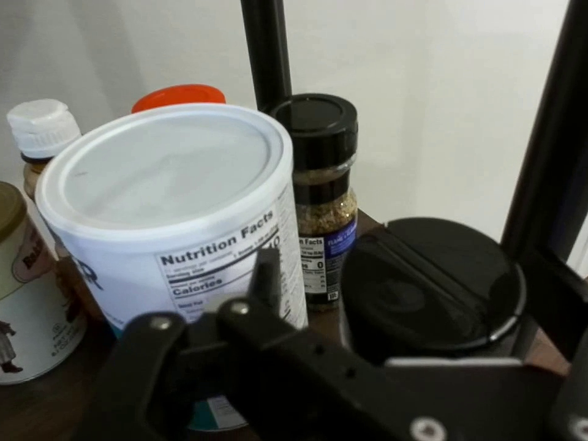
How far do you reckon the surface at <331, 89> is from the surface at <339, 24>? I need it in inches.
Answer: 3.1 inches
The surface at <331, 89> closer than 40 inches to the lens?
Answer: yes
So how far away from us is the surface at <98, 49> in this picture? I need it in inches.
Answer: 16.0 inches
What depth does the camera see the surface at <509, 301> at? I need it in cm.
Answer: 12.5 centimeters
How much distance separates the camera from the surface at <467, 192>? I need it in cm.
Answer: 90.4 centimeters
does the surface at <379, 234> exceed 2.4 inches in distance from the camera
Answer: yes
